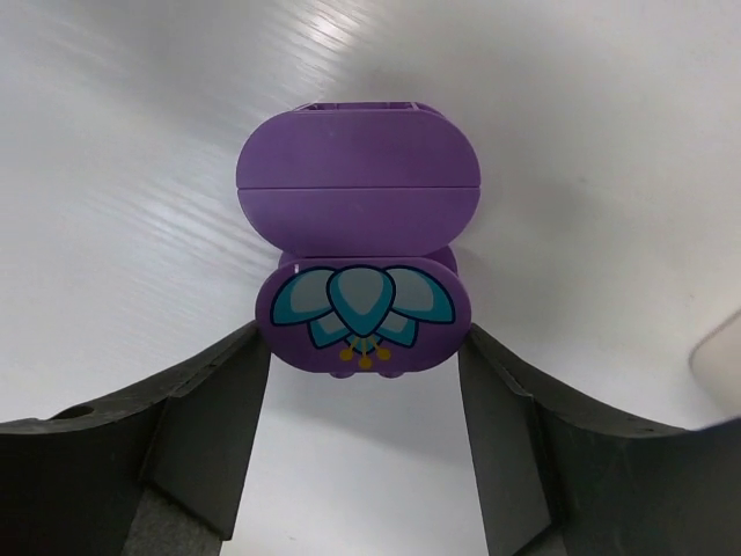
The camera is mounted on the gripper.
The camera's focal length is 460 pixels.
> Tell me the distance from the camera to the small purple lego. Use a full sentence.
In camera coordinates, the small purple lego has a depth of 11.4 cm.
